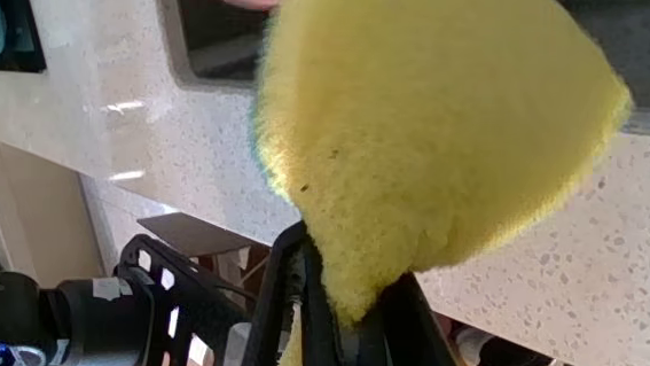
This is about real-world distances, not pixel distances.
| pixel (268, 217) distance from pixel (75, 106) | 13.6 in |
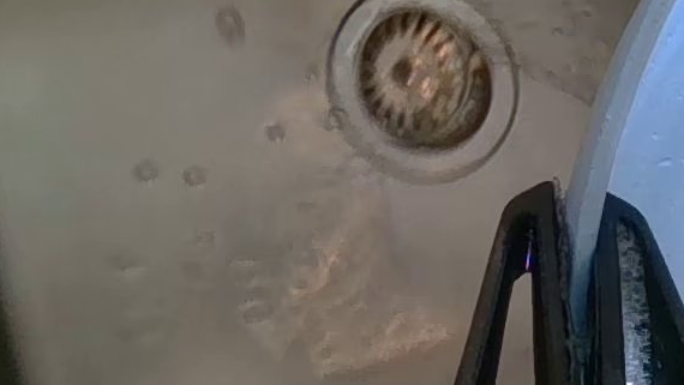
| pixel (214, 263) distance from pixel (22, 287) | 3.3 in |
